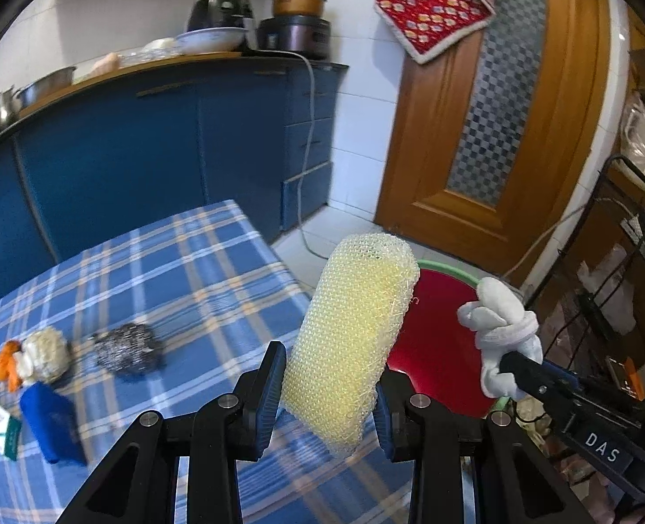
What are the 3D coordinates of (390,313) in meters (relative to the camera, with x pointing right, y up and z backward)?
(0.023, -0.017, -0.090)

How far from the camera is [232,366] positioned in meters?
0.197

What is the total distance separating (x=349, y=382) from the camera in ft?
0.273

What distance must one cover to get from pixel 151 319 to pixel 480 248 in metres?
1.312

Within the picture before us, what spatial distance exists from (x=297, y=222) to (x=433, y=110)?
811 mm

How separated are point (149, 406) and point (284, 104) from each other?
3.215 feet

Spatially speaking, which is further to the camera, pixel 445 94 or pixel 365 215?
pixel 365 215

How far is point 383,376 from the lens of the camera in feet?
0.290

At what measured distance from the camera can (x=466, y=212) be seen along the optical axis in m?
1.094

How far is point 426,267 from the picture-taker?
0.352 metres

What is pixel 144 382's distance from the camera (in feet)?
0.568

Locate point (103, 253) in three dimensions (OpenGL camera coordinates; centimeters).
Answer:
(-30.2, 1.7, -28.6)

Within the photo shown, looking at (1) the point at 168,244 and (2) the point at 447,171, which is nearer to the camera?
(1) the point at 168,244

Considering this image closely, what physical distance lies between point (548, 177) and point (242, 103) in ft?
3.934

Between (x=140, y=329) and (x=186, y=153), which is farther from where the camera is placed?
(x=186, y=153)

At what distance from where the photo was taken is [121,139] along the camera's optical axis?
433 millimetres

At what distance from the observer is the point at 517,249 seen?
1044 millimetres

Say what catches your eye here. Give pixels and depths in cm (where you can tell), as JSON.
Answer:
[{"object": "yellow mesh-covered sponge", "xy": [355, 330]}, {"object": "bin", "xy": [434, 330]}, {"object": "blue packet", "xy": [52, 423]}, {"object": "blue plaid tablecloth", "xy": [193, 286], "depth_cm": 25.8}, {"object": "steel scourer", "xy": [129, 350], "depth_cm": 15.9}]
